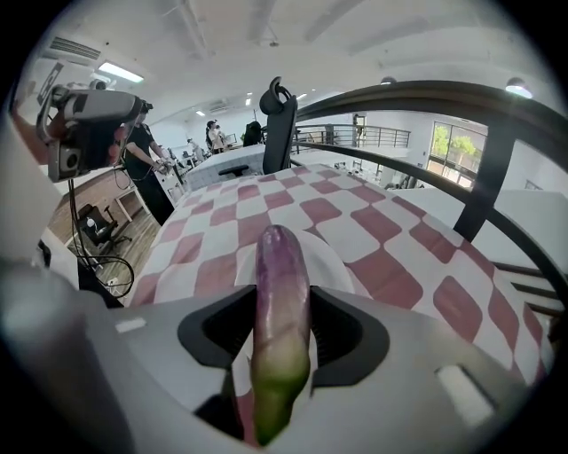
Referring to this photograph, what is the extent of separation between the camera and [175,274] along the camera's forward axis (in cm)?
17.7

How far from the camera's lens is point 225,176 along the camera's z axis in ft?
3.486

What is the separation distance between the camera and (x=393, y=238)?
0.176 metres

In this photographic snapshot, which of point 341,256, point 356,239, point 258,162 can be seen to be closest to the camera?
point 341,256

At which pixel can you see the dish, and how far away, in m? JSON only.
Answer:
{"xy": [335, 257], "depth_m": 0.162}

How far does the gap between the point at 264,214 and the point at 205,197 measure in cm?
27.9

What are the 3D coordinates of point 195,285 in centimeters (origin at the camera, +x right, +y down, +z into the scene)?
(-12.3, 9.0, 15.9)

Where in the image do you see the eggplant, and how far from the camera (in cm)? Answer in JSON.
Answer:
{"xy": [281, 266], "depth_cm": 9.6}

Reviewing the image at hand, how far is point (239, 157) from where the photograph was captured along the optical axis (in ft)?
3.397

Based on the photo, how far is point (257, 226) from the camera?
252mm

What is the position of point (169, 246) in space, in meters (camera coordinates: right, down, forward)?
(-0.248, 0.052, 0.239)

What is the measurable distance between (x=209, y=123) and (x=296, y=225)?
172.86 inches

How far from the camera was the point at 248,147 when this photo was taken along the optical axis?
5.721 feet

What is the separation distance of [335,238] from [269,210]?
0.507 ft

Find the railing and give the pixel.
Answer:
[479,177]

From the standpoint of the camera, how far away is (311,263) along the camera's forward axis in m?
0.164

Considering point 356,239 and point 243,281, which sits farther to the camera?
point 356,239

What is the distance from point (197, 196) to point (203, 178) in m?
0.727

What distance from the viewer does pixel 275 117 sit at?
694 millimetres

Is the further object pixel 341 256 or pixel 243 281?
pixel 341 256
